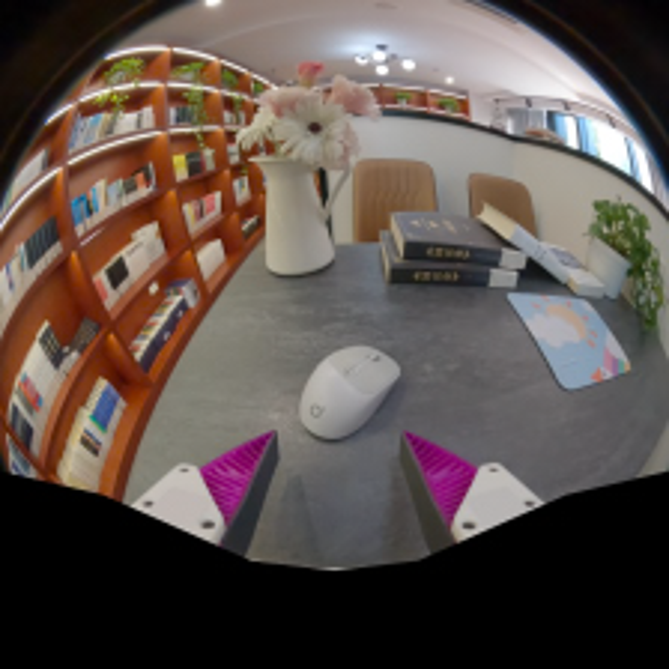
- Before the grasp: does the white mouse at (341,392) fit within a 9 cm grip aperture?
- yes
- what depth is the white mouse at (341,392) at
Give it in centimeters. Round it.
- 21 cm
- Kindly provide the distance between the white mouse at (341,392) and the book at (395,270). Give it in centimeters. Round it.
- 24 cm
